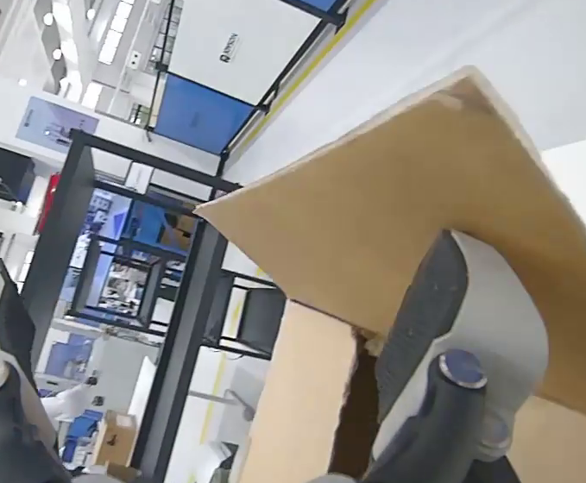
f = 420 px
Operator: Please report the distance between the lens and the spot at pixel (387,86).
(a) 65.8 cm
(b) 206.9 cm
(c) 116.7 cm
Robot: b
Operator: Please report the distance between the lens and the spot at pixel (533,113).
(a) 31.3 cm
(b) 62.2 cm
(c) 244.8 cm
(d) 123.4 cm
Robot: d
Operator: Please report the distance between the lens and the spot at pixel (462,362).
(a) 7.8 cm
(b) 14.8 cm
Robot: a
